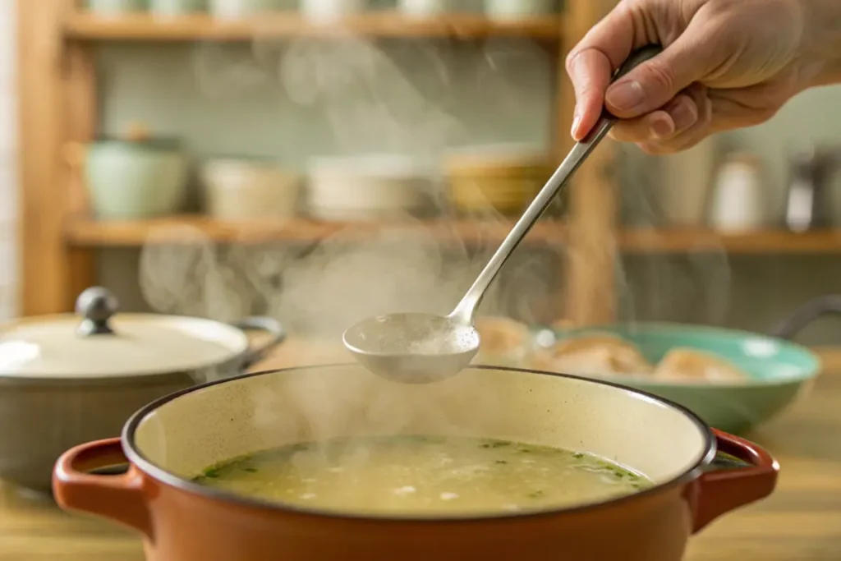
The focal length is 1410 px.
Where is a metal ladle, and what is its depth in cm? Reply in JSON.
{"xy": [456, 328], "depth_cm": 97.2}
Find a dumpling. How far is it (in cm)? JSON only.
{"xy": [595, 356], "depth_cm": 114.4}
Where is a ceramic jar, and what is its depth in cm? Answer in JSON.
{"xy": [134, 177], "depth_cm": 172.0}
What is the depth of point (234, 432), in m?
0.92
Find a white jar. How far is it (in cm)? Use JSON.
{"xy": [249, 190], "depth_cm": 173.1}
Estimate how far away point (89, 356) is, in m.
0.97
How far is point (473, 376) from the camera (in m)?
0.94
